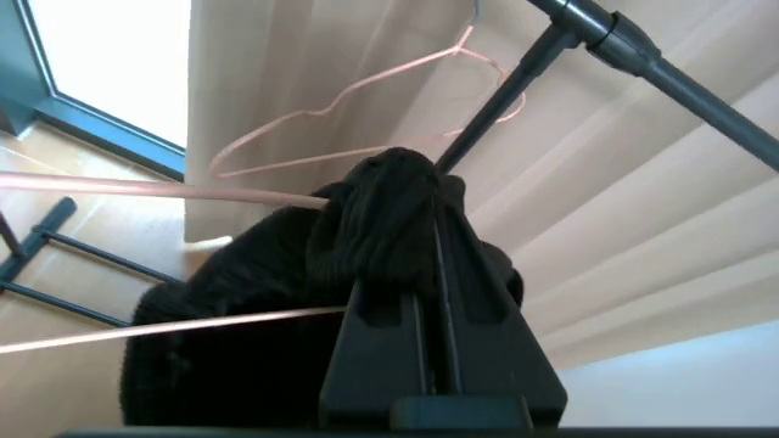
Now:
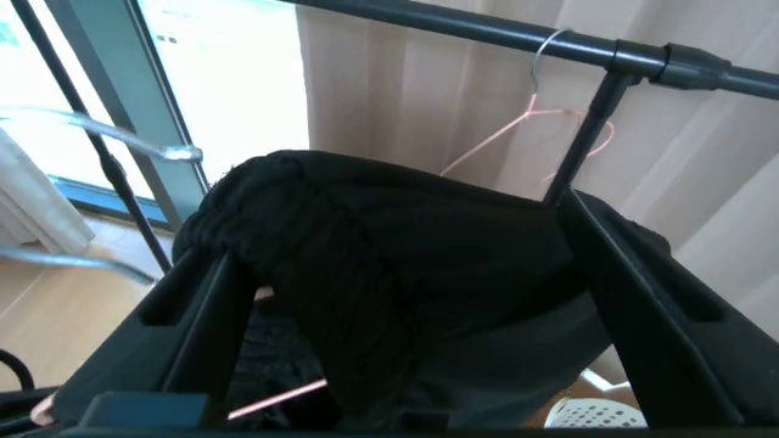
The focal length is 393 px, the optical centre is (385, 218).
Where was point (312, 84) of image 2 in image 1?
out of view
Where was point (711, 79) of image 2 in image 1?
[641, 64]
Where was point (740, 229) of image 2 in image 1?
[592, 223]
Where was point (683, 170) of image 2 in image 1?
[566, 160]
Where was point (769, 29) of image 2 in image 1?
[674, 44]
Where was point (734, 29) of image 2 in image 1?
[650, 33]
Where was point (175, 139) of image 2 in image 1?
out of view
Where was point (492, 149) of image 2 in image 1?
[401, 92]
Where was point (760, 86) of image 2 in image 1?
[675, 85]
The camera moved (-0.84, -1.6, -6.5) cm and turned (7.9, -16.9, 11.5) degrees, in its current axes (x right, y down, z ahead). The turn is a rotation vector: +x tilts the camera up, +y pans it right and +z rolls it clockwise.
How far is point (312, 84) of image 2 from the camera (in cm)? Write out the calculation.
Match in image 1: out of view, so can't triangulate
Depth ≈ 72.3 cm
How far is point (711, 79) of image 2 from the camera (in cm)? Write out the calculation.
Match in image 1: (641, 64)
Lens distortion: small
Without the rotation = (641, 64) rotated by (-7.9, 16.9, -11.5) degrees = (783, 22)
Parallax in x = 783 − 711 = 72 px
Pixels from centre = 783 − 385 = 398 px
Depth = (focal length × move right − pixels from centre × move ahead) ÷ parallax = (393 × (-0.84) − 398 × (-6.5)) ÷ 72 = (-330.12 − (-2587)) ÷ 72 = 2256.88 ÷ 72 = 31.3 cm
